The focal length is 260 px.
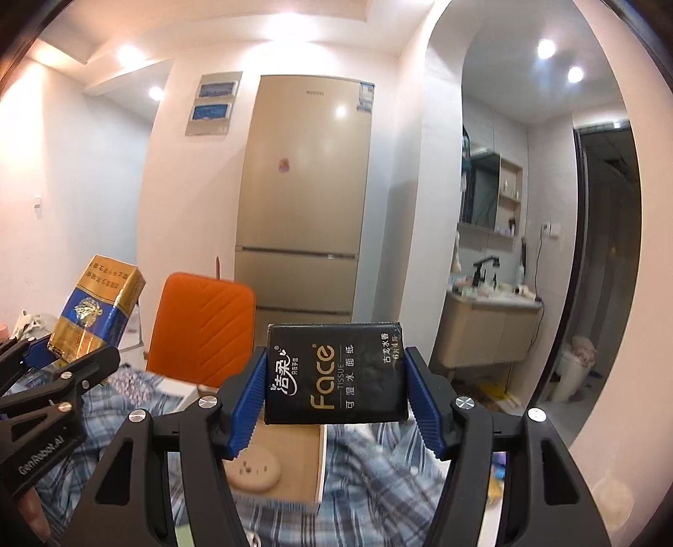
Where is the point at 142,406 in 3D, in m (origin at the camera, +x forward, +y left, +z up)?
(0.334, 0.356, -0.226)

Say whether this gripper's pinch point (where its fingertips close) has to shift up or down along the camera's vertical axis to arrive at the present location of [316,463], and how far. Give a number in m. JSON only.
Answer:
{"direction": "down", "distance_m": 0.234}

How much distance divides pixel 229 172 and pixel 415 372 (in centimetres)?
162.1

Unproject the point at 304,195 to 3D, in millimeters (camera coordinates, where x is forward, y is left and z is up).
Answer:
(983, 127, 352)

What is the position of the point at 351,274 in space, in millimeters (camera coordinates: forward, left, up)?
(1075, -61, 39)

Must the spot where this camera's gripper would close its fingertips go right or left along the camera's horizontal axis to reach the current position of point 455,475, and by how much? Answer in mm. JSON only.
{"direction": "right", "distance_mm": 28}

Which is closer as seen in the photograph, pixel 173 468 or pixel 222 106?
pixel 173 468

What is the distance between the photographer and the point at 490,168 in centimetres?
147.6

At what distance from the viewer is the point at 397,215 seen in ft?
4.41

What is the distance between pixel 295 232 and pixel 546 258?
1.75 meters

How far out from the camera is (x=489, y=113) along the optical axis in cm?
144.3

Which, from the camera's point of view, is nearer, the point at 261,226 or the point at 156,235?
the point at 261,226

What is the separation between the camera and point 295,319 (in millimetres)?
1088

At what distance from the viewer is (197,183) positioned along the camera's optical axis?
1.37 metres

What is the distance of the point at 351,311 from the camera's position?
3.645ft

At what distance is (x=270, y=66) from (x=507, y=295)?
2.20 meters

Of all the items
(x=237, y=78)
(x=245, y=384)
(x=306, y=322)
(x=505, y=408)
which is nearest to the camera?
(x=245, y=384)

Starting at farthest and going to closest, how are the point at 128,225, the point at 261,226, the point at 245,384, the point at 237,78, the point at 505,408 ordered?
the point at 128,225 > the point at 505,408 > the point at 237,78 > the point at 261,226 > the point at 245,384

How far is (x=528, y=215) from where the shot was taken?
1598 millimetres

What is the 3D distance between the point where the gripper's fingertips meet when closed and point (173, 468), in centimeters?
30.9

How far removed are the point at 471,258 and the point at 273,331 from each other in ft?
6.02

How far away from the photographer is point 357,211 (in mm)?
1023

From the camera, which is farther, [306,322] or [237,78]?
[237,78]

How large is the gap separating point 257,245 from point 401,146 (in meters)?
0.99

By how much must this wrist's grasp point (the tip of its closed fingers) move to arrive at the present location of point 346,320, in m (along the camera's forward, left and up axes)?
(0.988, -0.044, -0.122)

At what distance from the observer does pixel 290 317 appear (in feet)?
3.55

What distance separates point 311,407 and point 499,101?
7.617 ft
